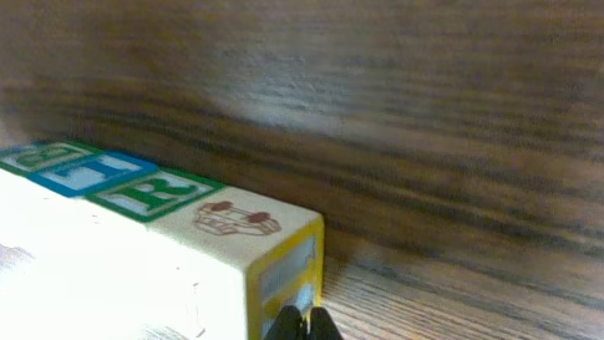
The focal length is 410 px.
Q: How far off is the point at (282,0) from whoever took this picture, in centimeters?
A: 8.9 centimeters
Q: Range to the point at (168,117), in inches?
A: 4.8 inches
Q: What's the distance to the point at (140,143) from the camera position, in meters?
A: 0.135 meters
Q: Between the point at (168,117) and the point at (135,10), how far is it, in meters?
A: 0.032 meters
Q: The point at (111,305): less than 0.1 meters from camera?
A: nope
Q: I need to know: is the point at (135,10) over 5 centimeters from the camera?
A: yep
